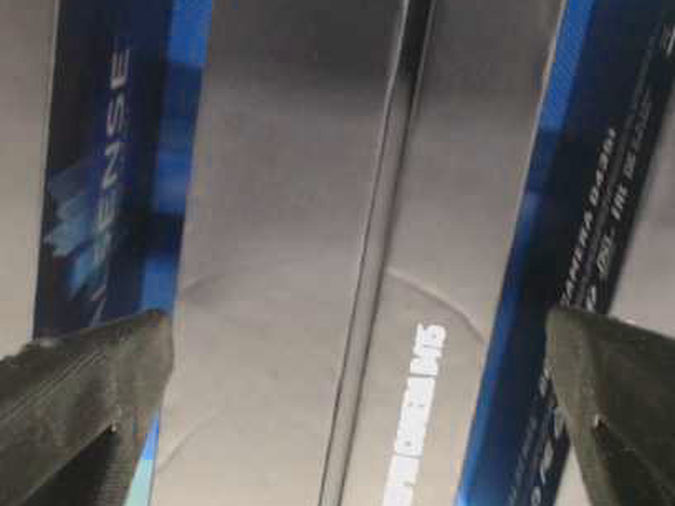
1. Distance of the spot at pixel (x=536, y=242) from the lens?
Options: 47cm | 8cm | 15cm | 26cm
26cm
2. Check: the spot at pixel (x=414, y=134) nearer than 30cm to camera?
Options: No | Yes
Yes
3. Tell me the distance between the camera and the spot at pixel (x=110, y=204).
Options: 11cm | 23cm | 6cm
23cm
